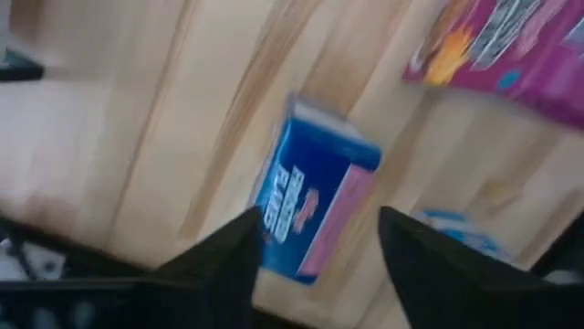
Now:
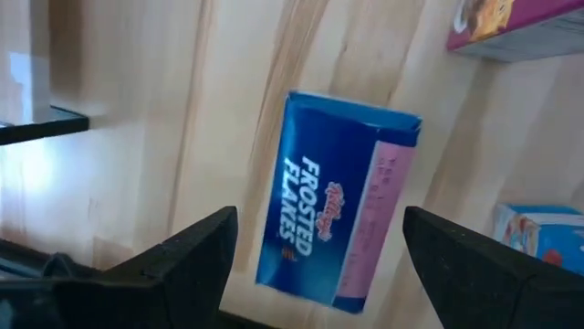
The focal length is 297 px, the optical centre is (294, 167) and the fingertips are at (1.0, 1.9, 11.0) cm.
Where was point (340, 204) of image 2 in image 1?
[314, 206]
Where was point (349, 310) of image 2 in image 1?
[304, 282]
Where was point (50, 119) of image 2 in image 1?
[4, 62]
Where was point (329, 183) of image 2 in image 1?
[309, 189]
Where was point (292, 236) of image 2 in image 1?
[273, 225]
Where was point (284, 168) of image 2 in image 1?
[276, 171]
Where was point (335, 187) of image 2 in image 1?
[313, 193]
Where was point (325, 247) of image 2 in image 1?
[296, 236]
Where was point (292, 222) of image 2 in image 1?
[275, 214]
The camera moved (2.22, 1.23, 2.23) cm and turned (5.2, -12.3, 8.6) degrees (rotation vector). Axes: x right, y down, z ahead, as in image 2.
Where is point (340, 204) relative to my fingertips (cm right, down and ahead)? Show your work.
Match in image 1: (314, 206)
Lens distortion: small
With the camera's turn undone = (314, 206) rotated by (-5.2, 12.3, -8.6) degrees = (389, 227)
Disparity in x = 389 - 340 = 49 px
Pixels from centre = 389 - 294 = 95 px
Depth = (focal length * move right - pixels from centre * move ahead) / disparity = (297 * 2.22 - 95 * 2.23) / 49 = (659.34 - 211.85) / 49 = 447.49 / 49 = 9.1 cm
Right of the camera = (x - centre x) * depth / focal length = (340 - 294) * 9.1 / 297 = 1.4 cm
Down from the camera = (y - centre y) * depth / focal length = (204 - 167) * 9.1 / 297 = 1.1 cm
From the fingertips = (right, down, depth) - fingertips = (1.4, 1.1, 9.1) - (1.0, 1.9, 11.0) = (0.4, -0.8, -1.9) cm
Would the fingertips close on that exact spot? maybe
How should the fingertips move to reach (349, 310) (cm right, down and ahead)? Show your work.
Match in image 1: (304, 282)
Lens distortion: small
With the camera's turn undone = (304, 282) rotated by (-5.2, 12.3, -8.6) degrees = (392, 311)
Disparity in x = 392 - 349 = 43 px
Pixels from centre = 392 - 294 = 98 px
Depth = (focal length * move right - pixels from centre * move ahead) / disparity = (297 * 2.22 - 98 * 2.23) / 43 = (659.34 - 218.54) / 43 = 440.8 / 43 = 10.3 cm
Right of the camera = (x - centre x) * depth / focal length = (349 - 294) * 10.3 / 297 = 1.9 cm
Down from the camera = (y - centre y) * depth / focal length = (310 - 167) * 10.3 / 297 = 5.0 cm
From the fingertips = (right, down, depth) - fingertips = (1.9, 5.0, 10.3) - (1.0, 1.9, 11.0) = (0.9, 3.1, -0.7) cm
Would the fingertips close on that exact spot? no
